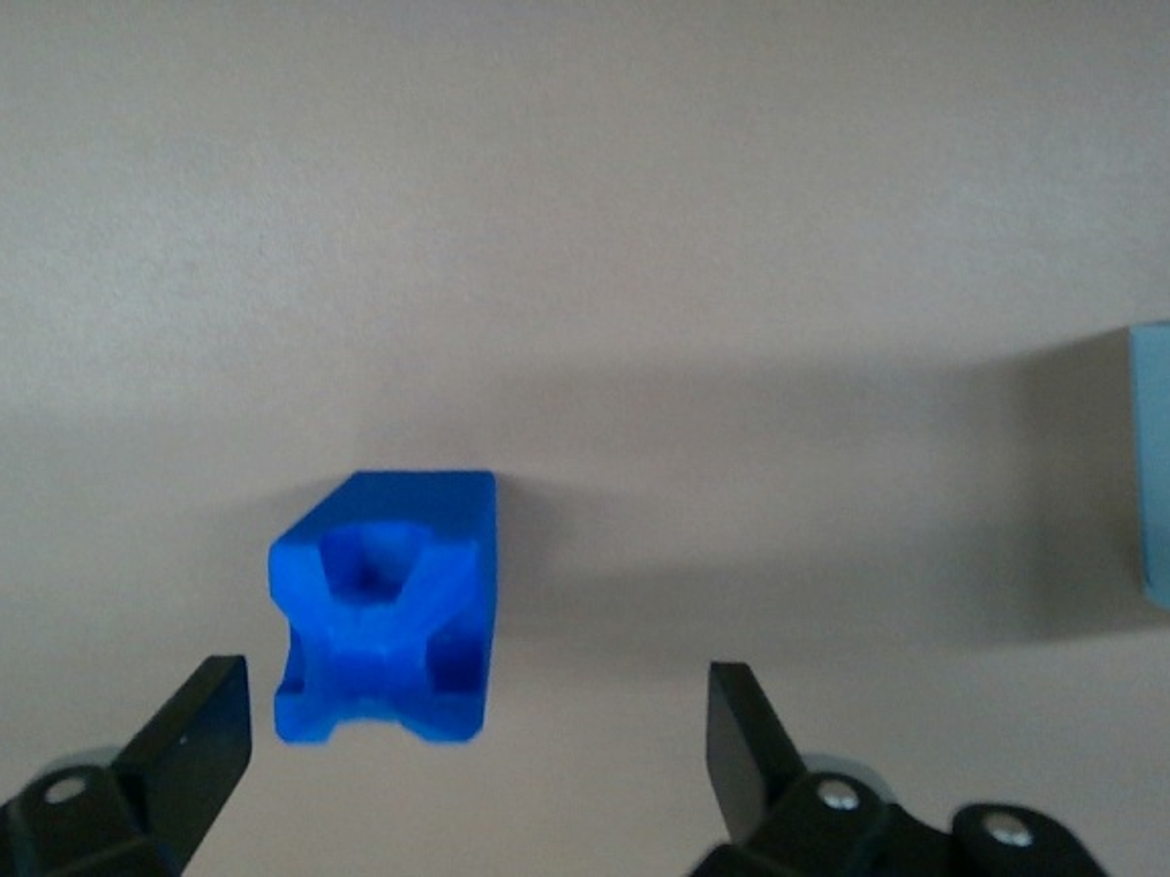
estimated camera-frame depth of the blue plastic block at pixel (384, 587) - 17 cm
